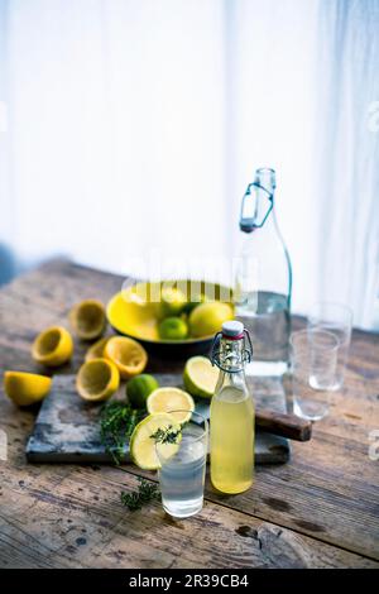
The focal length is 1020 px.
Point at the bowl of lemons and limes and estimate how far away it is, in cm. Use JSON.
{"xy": [171, 315], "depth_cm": 149.6}
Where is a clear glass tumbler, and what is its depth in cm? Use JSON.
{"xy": [185, 469], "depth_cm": 112.5}
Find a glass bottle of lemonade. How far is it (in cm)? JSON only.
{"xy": [231, 412], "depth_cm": 116.0}
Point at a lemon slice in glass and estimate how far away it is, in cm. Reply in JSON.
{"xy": [148, 441], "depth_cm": 117.5}
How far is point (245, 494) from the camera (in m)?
1.178
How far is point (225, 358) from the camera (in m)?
1.151
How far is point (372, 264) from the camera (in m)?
1.500
